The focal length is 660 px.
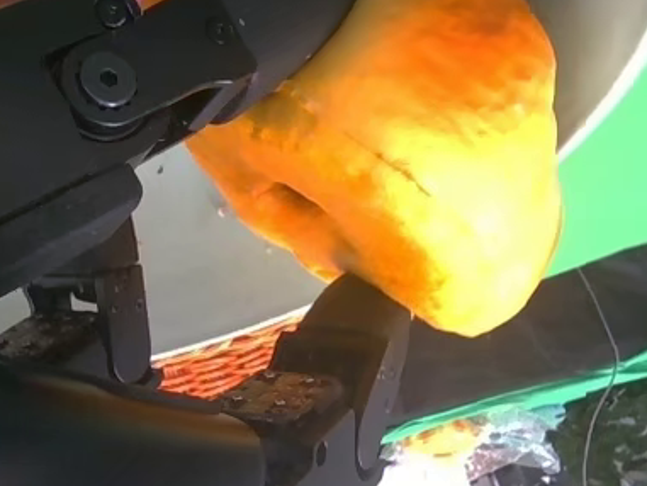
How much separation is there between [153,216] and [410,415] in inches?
28.42

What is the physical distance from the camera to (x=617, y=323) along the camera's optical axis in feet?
3.047

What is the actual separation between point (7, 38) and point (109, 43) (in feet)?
0.037

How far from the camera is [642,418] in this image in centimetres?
335.9

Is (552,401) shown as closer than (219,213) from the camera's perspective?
No

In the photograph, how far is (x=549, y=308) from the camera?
3.024 ft

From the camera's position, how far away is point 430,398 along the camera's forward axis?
866 millimetres

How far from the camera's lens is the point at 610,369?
0.925m

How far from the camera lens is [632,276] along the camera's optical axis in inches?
37.35

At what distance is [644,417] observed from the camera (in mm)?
3365

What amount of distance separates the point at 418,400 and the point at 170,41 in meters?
0.828

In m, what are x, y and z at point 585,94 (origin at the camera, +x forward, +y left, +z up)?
(0.118, -0.045, 0.026)

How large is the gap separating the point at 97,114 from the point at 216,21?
0.066ft

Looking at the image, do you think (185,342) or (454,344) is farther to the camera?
(454,344)

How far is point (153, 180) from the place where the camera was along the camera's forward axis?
0.632 ft

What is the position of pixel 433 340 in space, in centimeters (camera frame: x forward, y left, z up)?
(88.4, -14.4, -13.0)

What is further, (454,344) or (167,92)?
(454,344)
